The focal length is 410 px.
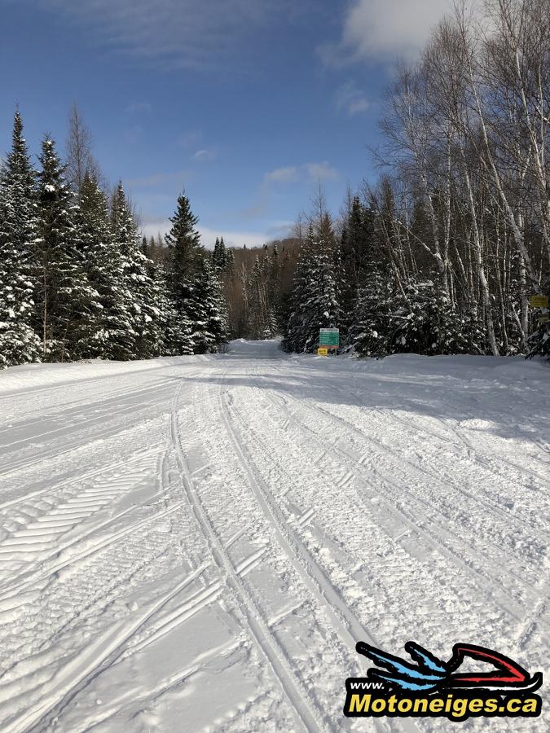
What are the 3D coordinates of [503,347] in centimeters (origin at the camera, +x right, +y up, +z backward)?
(937, 79, -1684)

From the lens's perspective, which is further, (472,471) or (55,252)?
(55,252)

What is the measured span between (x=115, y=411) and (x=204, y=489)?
14.4 feet

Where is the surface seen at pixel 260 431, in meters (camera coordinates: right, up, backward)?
(-0.21, -0.94, -5.92)

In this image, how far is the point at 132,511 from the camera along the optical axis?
3.39 m

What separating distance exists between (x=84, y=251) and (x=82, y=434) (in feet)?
63.3

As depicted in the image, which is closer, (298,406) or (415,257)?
(298,406)

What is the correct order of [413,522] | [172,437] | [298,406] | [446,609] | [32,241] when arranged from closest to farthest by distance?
[446,609] → [413,522] → [172,437] → [298,406] → [32,241]

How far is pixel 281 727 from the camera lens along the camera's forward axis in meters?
1.58

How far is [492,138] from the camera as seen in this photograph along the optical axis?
11.8 metres

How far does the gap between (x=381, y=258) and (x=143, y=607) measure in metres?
26.6

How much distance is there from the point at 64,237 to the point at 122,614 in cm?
2200

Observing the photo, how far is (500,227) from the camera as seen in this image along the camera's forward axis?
1330 centimetres

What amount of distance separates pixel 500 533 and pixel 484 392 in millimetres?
5559

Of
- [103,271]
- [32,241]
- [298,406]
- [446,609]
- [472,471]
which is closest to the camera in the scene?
[446,609]

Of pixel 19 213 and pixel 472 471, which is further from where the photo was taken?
pixel 19 213

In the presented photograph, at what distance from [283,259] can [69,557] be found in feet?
254

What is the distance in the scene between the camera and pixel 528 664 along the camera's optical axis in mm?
1829

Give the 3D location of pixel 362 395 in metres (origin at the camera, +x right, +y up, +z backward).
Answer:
(1.80, -0.60, -8.48)

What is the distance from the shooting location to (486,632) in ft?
6.58

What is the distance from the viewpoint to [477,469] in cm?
419

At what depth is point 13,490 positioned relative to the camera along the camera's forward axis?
3.86 meters

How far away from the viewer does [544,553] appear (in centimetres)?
269
